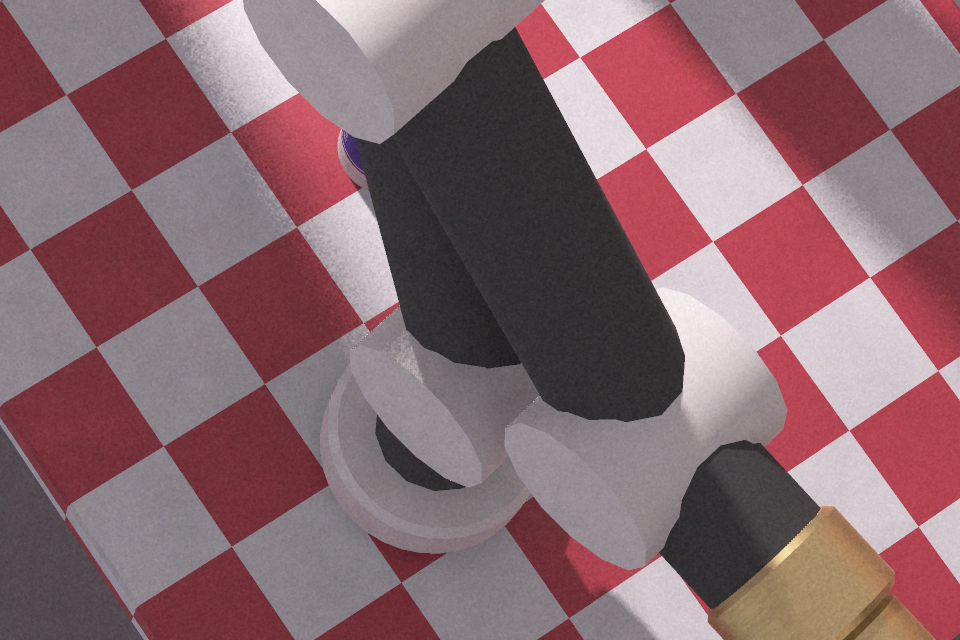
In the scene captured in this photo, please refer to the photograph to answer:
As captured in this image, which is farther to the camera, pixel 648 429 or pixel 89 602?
pixel 89 602

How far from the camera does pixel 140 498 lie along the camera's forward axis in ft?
4.639

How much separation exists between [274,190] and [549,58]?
15.2 cm

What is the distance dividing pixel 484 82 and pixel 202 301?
0.362 m

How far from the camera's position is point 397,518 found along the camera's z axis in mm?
1396

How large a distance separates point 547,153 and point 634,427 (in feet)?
0.411

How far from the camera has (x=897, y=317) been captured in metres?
1.507

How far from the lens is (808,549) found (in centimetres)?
121.5

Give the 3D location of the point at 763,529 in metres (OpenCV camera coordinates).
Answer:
(0.110, 0.081, 1.218)

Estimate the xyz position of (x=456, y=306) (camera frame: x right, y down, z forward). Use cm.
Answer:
(-0.9, -0.5, 123.1)

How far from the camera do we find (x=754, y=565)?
47.93 inches

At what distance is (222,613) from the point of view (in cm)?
140.4

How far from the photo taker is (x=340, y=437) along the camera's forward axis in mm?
1403

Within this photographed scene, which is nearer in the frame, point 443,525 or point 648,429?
point 648,429

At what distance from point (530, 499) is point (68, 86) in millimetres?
289

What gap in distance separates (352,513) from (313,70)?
34.7 centimetres

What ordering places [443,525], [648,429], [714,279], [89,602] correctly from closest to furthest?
[648,429], [443,525], [714,279], [89,602]

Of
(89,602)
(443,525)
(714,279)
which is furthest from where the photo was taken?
(89,602)

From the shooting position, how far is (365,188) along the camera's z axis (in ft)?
4.850

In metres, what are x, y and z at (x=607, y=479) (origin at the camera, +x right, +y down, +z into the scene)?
(0.049, 0.061, 1.200)

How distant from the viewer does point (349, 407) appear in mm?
1408

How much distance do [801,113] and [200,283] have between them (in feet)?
1.010

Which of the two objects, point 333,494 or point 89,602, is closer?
point 333,494
